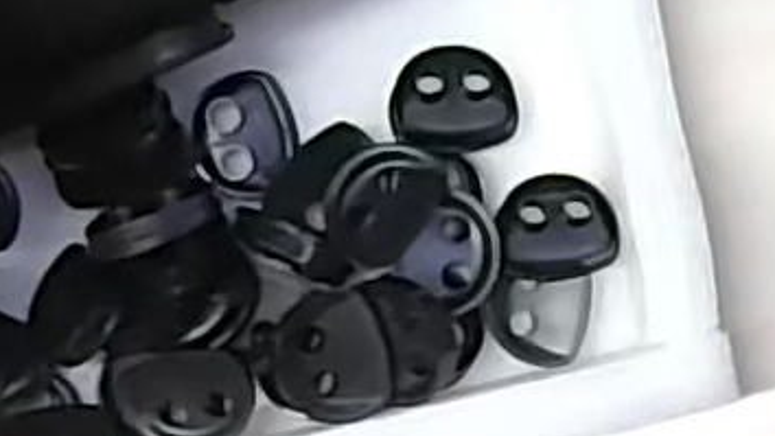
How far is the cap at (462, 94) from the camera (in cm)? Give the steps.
Opposite edges: (389, 103), (518, 104)
Real size ~ 3.7 cm
Size in pixels = sqrt((518 - 389)**2 + (104 - 103)**2) = 129 px
Focal length ~ 1330 px
Depth = focal length * real size / size in pixels = 1330 * 3.7 / 129 = 38.1 cm
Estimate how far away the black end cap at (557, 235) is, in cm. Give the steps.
Opposite edges: (497, 228), (618, 228)
Real size ~ 3.5 cm
Size in pixels = 618 - 497 = 121 px
Depth = focal length * real size / size in pixels = 1330 * 3.5 / 121 = 38.5 cm
